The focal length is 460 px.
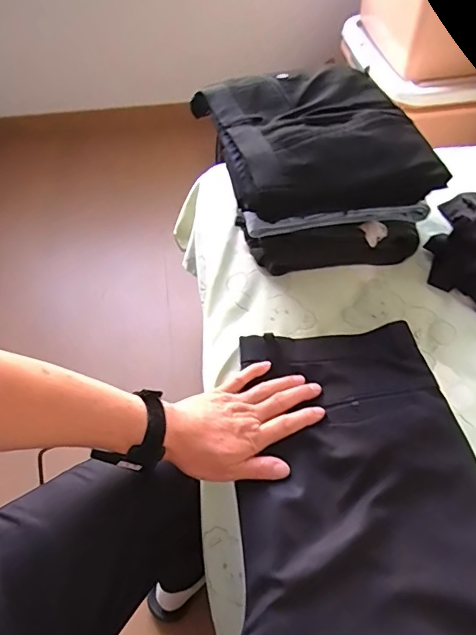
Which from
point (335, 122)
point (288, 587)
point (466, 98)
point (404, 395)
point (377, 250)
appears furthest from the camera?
point (466, 98)

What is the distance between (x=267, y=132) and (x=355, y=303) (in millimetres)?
259

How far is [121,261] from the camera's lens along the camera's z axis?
177.7 centimetres

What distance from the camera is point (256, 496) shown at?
48.4 cm

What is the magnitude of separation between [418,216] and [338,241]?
12.3 cm

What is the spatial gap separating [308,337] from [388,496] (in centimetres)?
21.5

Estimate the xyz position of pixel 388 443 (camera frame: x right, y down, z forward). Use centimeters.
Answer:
(16.0, 13.4, 49.3)

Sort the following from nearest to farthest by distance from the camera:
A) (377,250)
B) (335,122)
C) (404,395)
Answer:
(404,395), (335,122), (377,250)

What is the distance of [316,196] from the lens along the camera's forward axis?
58.7cm

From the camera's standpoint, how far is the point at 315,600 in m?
0.423

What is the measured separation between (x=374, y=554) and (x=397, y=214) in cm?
44.7

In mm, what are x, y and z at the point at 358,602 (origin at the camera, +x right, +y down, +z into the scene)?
(110, 260, 424)

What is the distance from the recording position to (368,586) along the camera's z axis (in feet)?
1.416

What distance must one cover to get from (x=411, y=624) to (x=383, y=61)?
1445 mm

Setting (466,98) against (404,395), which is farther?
(466,98)

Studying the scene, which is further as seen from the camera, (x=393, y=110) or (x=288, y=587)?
(x=393, y=110)

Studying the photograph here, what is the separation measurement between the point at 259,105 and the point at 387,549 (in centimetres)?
57.3

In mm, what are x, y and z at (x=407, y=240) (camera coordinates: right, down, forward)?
(249, -113, 681)

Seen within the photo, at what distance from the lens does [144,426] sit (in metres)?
0.435

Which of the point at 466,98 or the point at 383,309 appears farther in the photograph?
the point at 466,98

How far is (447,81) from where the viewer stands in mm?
1283

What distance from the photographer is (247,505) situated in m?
0.479

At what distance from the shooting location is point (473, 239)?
0.636 metres
